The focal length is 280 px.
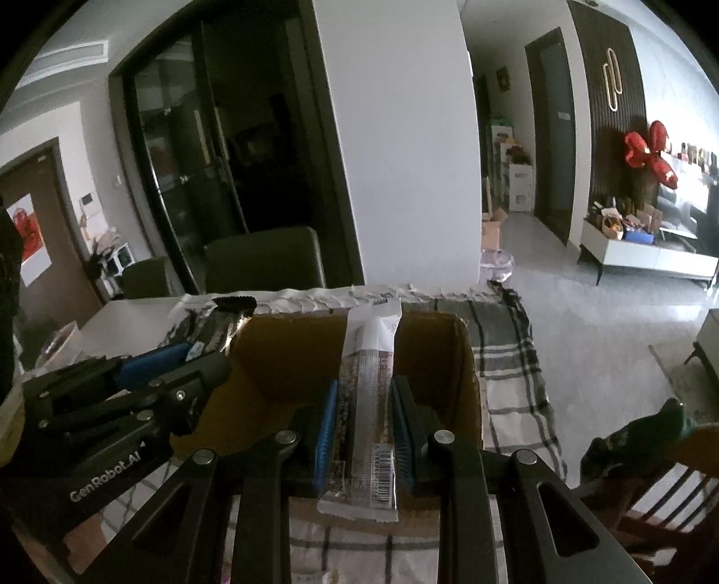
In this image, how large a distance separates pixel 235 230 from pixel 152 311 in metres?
1.022

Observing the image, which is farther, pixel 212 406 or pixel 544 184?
pixel 544 184

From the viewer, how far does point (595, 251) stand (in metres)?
1.494

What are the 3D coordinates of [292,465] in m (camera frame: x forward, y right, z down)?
(0.066, -0.020, 0.043)

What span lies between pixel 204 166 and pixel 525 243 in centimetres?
258.7

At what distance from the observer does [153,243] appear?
157.9 centimetres

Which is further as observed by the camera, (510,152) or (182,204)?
(510,152)

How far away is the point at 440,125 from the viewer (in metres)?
0.934

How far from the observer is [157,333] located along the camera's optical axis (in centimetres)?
55.1

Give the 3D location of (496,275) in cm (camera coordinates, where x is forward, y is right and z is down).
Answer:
(145.3, 76.0, -19.4)

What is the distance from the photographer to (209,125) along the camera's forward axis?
1124mm

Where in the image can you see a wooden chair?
[665,485]

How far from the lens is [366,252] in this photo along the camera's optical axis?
1.363 metres

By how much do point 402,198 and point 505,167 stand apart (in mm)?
2477

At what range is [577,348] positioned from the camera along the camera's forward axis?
3.819ft

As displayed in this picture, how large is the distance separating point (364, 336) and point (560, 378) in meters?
1.363

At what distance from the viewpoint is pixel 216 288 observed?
2.265ft

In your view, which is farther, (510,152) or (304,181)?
(510,152)
